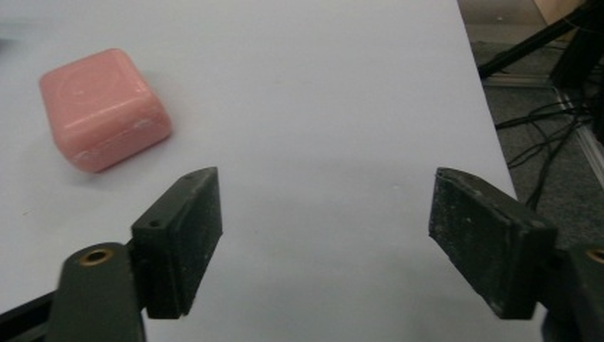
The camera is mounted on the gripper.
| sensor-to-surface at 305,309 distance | 0.109 m. |
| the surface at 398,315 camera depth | 0.104 m. |
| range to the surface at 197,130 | 0.176 m. |
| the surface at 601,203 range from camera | 0.829 m. |
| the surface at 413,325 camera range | 0.102 m. |
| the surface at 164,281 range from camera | 0.065 m. |
